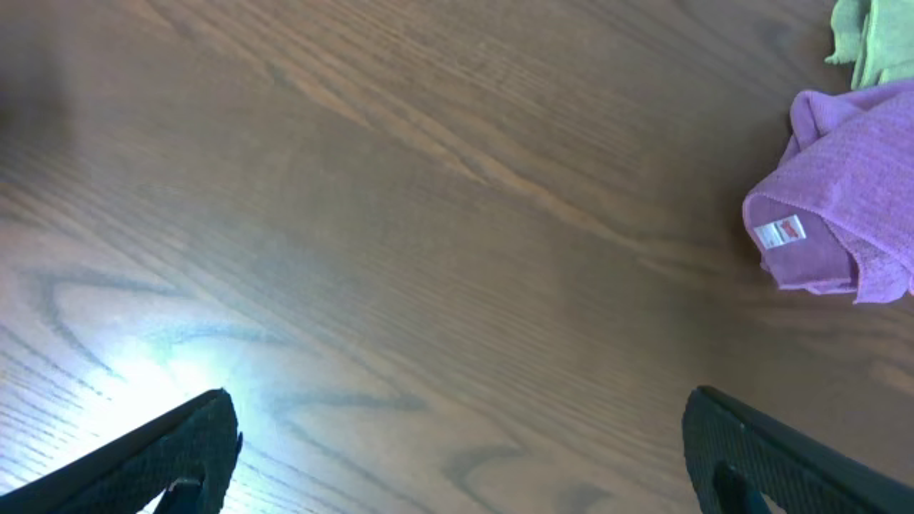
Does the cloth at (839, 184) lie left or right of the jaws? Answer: right
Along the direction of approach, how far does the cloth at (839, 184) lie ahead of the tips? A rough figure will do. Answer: 27 centimeters
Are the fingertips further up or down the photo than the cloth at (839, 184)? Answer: down
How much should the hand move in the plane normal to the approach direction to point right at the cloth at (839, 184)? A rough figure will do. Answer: right: 30 centimeters and down: 3 centimeters
